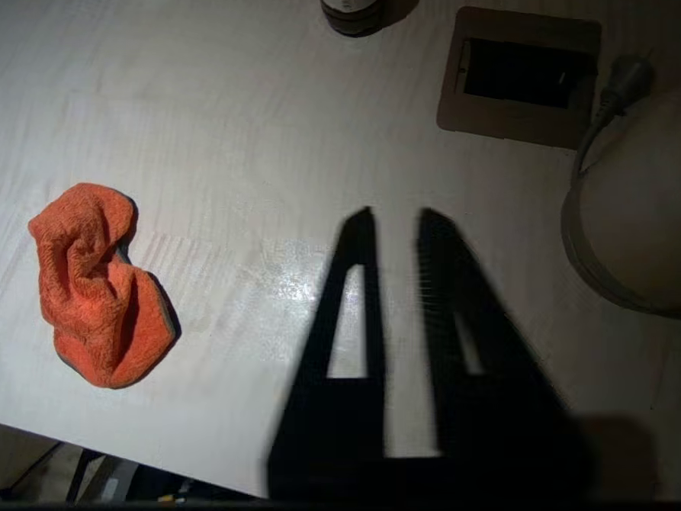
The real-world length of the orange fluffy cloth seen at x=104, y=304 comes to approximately 175 mm.
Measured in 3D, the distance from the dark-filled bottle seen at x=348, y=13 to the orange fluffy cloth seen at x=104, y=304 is 333 mm.
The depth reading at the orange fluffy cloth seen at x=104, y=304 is 396 mm.
